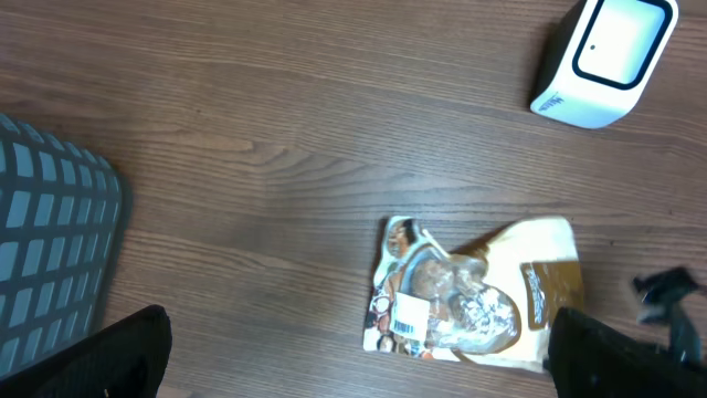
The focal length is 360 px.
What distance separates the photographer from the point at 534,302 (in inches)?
15.82

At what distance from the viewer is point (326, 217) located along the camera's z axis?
1.335ft

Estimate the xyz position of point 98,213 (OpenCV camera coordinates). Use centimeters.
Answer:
(-24.4, 1.3, 33.7)

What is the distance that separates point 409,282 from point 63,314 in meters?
0.33

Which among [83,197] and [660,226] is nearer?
[83,197]

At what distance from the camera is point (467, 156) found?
0.42 metres

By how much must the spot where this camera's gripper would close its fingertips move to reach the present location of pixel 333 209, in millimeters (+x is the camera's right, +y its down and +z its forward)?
(-25, -24, 312)

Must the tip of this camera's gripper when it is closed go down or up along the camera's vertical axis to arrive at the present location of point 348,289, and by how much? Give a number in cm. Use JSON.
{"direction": "down", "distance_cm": 6.5}

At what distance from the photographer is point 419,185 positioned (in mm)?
412

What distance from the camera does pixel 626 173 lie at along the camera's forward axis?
0.42 meters

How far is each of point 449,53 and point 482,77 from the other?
49 mm

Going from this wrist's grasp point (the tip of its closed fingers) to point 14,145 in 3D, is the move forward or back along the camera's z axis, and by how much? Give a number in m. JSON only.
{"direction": "forward", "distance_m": 0.142}

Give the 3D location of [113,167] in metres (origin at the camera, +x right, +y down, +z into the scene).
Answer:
(-0.276, -0.038, 0.404)

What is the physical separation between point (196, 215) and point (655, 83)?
0.56m

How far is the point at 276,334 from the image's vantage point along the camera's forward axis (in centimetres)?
39.7

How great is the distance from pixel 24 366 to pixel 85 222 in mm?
118

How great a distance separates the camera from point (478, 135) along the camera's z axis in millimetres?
418

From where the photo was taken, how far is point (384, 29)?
1.389 feet

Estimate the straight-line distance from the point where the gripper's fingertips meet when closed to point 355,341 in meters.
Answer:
0.33

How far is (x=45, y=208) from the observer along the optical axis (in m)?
0.26

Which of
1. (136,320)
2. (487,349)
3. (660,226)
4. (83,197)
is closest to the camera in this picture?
(136,320)

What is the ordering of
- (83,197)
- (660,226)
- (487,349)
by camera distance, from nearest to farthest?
1. (83,197)
2. (487,349)
3. (660,226)

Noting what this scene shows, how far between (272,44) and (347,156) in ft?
0.52

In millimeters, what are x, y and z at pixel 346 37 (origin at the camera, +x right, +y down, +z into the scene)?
(-11, -193, 421)

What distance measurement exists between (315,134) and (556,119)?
0.931 feet

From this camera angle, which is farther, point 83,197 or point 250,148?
point 250,148

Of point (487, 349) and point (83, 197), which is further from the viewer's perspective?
point (487, 349)
